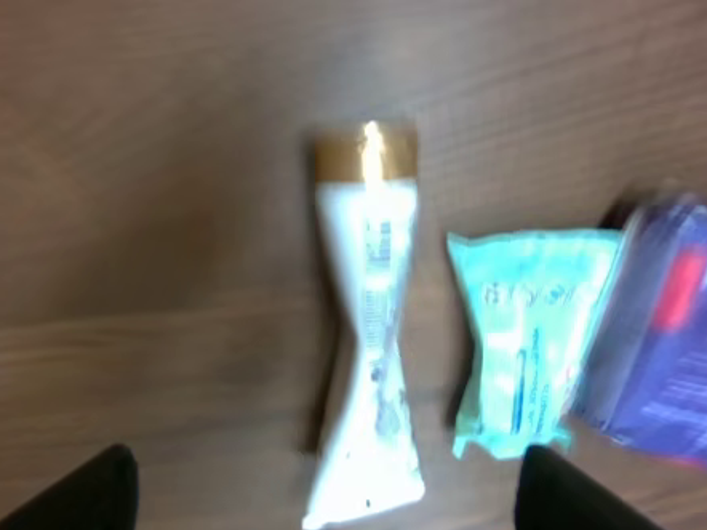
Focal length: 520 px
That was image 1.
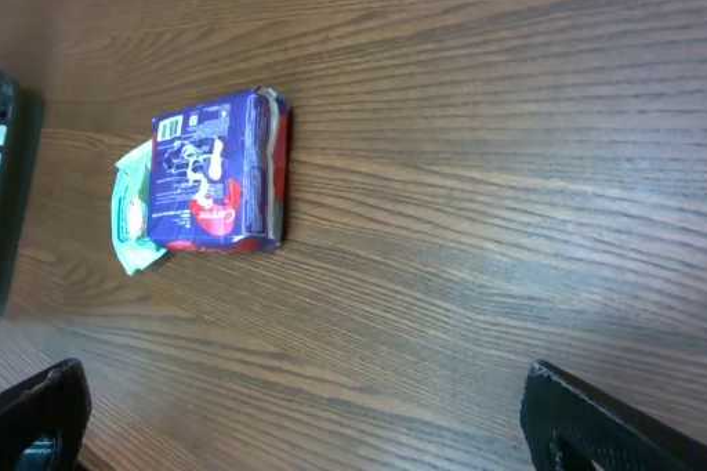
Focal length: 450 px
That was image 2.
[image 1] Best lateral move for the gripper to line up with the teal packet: right.
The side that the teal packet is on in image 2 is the left.
